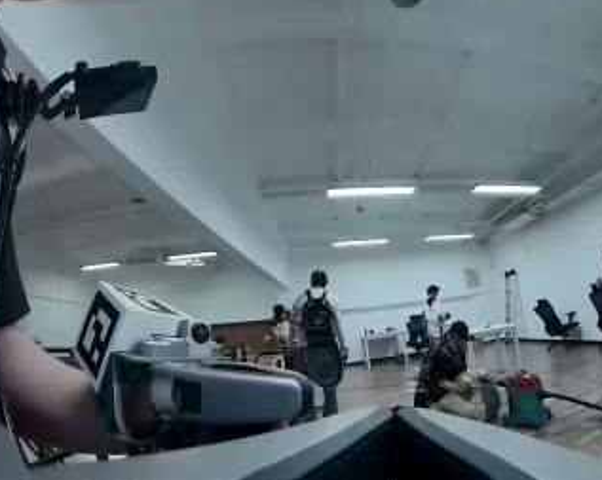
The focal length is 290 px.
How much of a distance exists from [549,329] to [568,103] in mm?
4006

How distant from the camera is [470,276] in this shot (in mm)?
5707

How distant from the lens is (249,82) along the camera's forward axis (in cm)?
322.0

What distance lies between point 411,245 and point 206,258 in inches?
179.20

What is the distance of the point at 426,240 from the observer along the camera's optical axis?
613.8cm

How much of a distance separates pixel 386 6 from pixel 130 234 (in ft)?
18.848

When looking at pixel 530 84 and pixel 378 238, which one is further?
pixel 378 238

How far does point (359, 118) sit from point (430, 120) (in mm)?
960

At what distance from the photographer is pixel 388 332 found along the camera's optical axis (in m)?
5.774

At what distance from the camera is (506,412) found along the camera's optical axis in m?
1.877

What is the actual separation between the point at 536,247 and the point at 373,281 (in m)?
3.680

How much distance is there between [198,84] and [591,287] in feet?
19.751

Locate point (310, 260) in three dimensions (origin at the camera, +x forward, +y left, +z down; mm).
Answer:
(6596, -203, 466)

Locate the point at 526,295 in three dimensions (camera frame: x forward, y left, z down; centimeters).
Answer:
(497.2, -492.2, 116.9)

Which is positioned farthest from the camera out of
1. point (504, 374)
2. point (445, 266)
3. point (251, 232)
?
point (445, 266)

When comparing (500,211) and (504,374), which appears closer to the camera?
(504,374)

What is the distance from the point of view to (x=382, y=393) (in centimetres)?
349.6

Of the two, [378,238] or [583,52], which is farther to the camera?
[378,238]

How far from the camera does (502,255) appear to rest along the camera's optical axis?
588.8cm

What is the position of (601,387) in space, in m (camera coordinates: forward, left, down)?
(1.581, -2.847, 1.459)

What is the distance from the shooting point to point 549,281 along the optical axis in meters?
4.242

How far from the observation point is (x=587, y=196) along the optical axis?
10.636 feet

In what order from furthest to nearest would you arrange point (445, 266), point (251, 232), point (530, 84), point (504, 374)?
point (445, 266), point (251, 232), point (504, 374), point (530, 84)
